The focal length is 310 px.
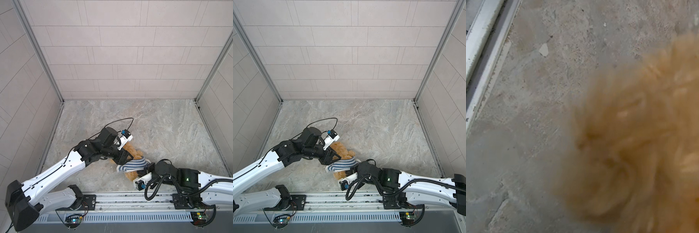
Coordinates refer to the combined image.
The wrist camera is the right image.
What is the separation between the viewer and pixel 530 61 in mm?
223

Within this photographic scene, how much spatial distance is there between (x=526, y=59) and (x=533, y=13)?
0.108 ft

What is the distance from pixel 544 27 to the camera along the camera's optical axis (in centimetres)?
23.0

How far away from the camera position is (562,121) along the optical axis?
0.226 meters

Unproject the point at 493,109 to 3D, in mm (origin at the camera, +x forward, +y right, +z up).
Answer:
(211, -51, 5)

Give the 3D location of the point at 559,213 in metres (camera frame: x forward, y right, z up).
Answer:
(0.218, -0.012, -0.057)

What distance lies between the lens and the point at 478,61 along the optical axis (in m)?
0.211

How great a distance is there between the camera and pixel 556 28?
233mm

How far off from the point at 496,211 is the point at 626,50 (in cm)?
13.9

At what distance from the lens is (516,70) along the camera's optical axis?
0.719 feet

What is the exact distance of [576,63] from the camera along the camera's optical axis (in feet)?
0.772

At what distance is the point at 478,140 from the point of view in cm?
20.6

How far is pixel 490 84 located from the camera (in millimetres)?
213

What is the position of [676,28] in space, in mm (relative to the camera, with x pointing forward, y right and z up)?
(281, 90, 78)
